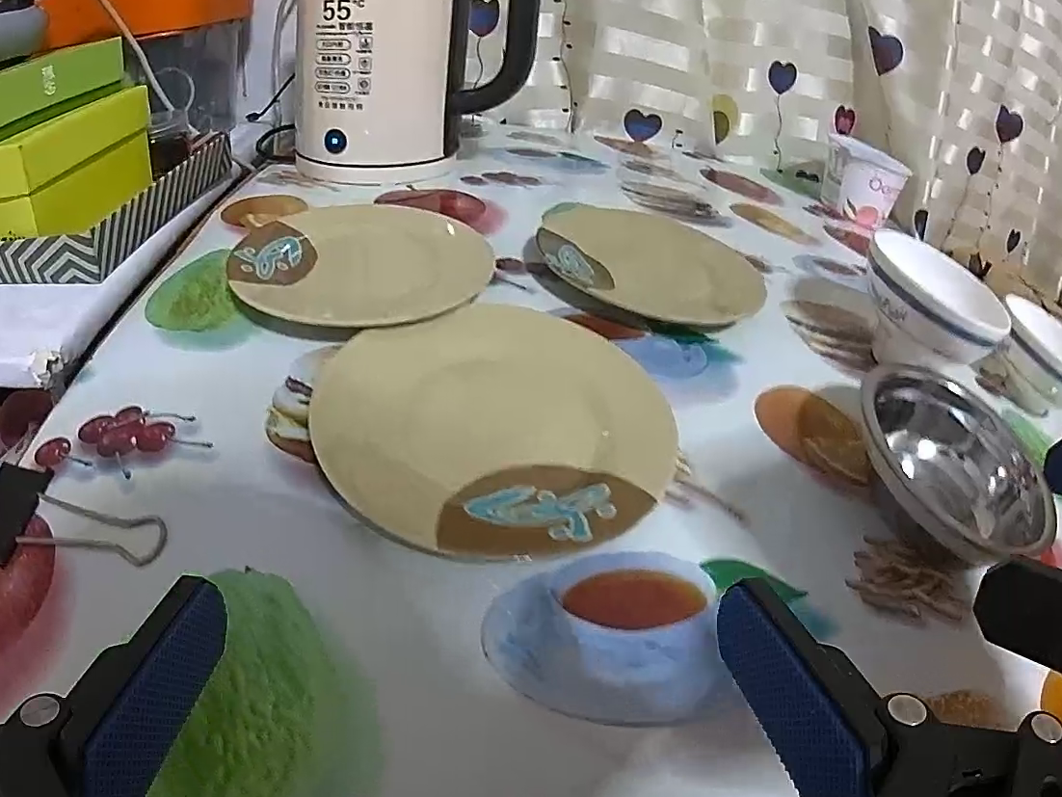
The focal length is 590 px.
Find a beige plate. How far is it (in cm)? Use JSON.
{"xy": [489, 431], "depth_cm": 24.1}
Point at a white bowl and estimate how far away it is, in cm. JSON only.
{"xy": [939, 318], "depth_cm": 25.2}
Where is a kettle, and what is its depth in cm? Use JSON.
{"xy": [382, 100], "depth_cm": 41.2}
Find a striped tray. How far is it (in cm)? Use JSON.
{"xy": [71, 256], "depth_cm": 31.0}
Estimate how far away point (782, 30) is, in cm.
53.5
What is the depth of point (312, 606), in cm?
18.0
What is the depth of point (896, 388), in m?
0.23
